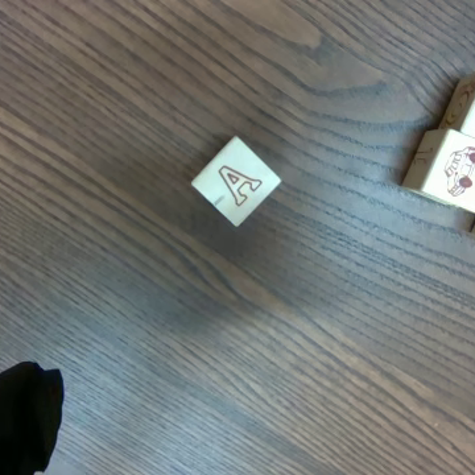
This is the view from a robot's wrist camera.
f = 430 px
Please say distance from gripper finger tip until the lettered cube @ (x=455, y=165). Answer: 0.149 metres
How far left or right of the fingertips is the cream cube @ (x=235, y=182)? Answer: Left 0.009 metres
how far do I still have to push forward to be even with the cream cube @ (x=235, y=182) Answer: 0.114 metres
